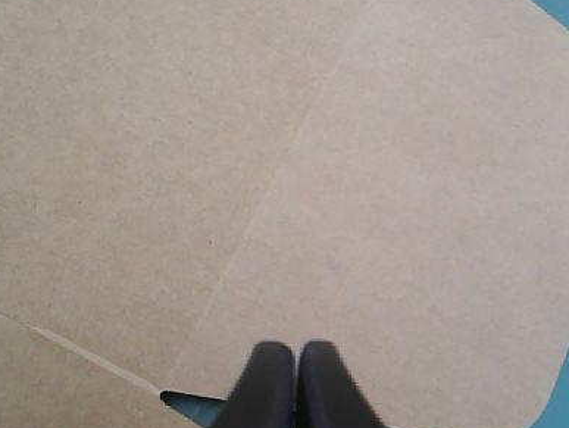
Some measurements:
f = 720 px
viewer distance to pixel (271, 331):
21.4 cm
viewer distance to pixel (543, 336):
22.1 cm
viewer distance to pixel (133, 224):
22.7 cm
